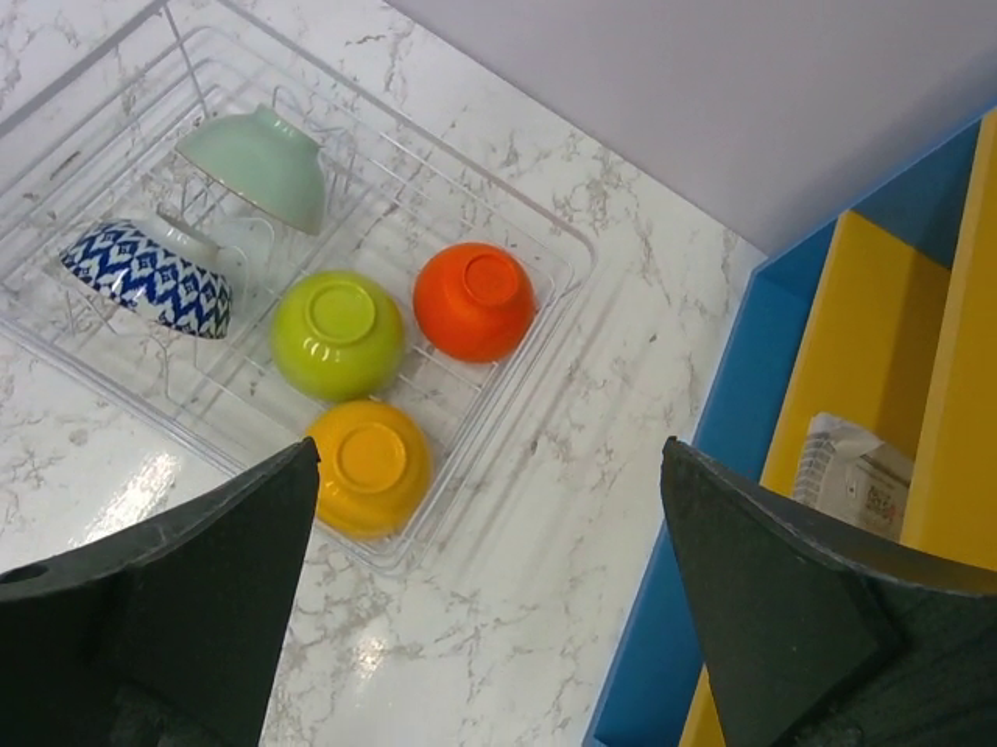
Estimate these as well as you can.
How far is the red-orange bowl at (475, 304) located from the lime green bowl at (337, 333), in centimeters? I get 11.4 centimeters.
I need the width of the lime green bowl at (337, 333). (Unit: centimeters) Close to 10.3 centimeters.
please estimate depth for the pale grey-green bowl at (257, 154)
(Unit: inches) Approximately 17.4 inches.
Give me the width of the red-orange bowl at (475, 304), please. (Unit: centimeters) It's about 10.5 centimeters across.
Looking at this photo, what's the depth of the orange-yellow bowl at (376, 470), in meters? Close to 0.431 meters.
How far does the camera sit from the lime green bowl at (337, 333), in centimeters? The depth is 45.7 centimeters.
